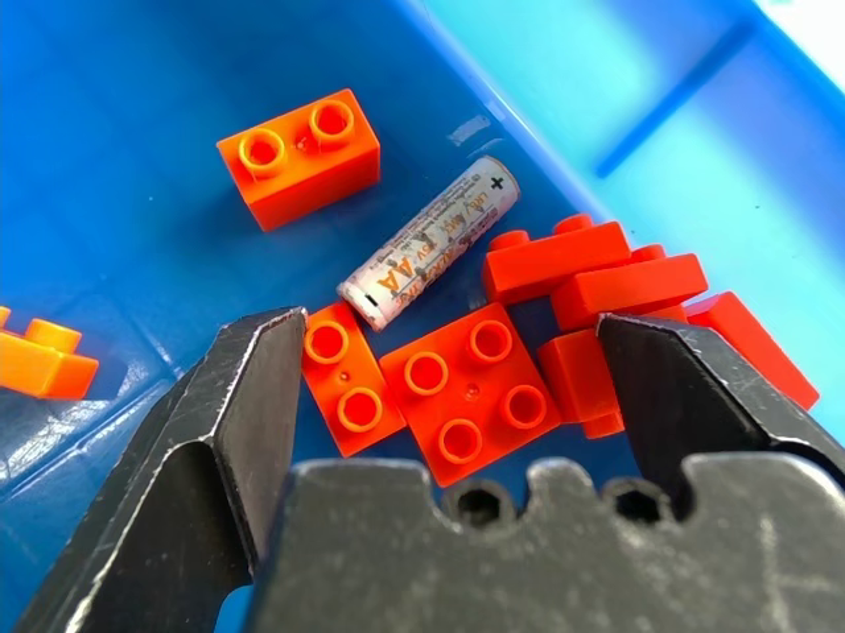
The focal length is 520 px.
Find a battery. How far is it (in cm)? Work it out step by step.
Position in the image: (425, 263)
Endpoints: (358, 310), (509, 170)
Span in pixels = sqrt((509 - 358)**2 + (310 - 170)**2) = 206 px
Real span ~ 4.8 cm
Depth = focal length * real span / span in pixels = 520 * 4.8 / 206 = 12.1 cm
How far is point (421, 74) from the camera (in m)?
0.14
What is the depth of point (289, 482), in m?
0.05
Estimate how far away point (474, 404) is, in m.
0.11
